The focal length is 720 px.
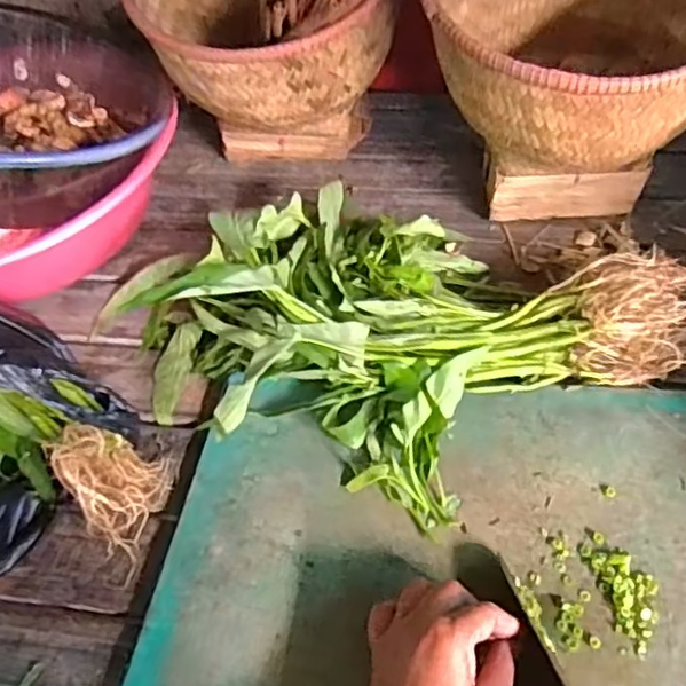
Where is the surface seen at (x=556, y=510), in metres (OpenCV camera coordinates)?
(0.151, 0.118, 0.500)

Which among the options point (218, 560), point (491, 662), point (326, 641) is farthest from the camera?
point (218, 560)

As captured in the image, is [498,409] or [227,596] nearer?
[227,596]

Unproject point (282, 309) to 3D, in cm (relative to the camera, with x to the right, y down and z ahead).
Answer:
(-4.7, -2.6, 58.1)

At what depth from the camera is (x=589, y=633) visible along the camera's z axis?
44.4cm

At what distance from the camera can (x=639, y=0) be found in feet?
2.221

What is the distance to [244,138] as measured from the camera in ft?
2.650

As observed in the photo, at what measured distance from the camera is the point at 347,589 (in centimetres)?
48.3

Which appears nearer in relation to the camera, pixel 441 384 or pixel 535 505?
pixel 535 505

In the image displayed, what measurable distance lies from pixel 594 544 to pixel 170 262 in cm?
47.5

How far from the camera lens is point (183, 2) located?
0.808m

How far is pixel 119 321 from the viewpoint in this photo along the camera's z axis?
2.257 feet

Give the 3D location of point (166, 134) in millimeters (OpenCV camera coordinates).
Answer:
(-163, -194, 690)

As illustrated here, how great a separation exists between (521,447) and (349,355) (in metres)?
0.149

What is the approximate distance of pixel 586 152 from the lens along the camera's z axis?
1.866ft

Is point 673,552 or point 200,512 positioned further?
point 200,512

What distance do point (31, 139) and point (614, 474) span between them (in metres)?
0.607

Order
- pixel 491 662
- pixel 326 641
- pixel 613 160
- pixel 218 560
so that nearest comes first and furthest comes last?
pixel 491 662 → pixel 326 641 → pixel 218 560 → pixel 613 160

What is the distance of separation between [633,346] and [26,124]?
60.0 cm

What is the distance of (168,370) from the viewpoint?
65.1 cm

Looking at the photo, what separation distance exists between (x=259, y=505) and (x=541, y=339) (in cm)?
24.9

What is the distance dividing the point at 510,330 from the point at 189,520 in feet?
0.925

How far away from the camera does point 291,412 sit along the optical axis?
0.587 metres
